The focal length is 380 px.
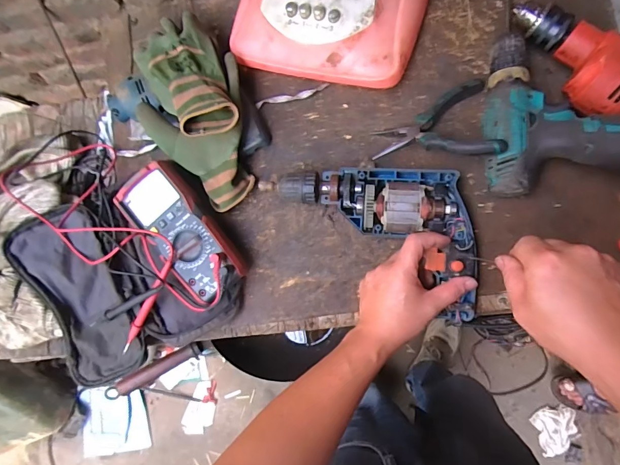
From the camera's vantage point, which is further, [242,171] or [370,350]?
[242,171]

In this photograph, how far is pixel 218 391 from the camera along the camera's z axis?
1333 millimetres

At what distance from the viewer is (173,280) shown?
0.483 m

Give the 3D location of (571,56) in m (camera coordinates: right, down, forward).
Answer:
(0.291, -0.196, 0.421)

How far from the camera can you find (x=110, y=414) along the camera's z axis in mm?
1335

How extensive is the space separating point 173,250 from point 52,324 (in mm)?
210

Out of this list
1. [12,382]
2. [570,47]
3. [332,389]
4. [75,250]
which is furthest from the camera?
[12,382]

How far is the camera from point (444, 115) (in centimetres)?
48.1

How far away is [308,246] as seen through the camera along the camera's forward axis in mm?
496

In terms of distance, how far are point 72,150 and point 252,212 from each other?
0.274 metres

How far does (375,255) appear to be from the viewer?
0.483 metres

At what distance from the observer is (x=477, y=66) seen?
0.479m

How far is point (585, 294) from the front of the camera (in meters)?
0.264

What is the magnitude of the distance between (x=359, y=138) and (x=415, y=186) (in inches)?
4.32

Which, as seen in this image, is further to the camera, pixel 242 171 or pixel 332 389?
pixel 242 171

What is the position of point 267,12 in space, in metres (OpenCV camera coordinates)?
(-0.053, -0.273, 0.474)

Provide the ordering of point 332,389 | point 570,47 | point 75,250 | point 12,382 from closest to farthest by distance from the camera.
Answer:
point 332,389
point 570,47
point 75,250
point 12,382

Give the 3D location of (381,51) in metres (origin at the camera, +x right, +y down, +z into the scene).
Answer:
(0.086, -0.217, 0.455)

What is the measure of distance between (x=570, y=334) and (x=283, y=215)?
0.338m

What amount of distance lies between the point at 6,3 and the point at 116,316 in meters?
0.601

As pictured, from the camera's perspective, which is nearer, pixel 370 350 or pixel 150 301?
pixel 370 350

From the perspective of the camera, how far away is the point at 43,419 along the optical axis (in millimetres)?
1292

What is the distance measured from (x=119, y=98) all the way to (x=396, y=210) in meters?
0.394
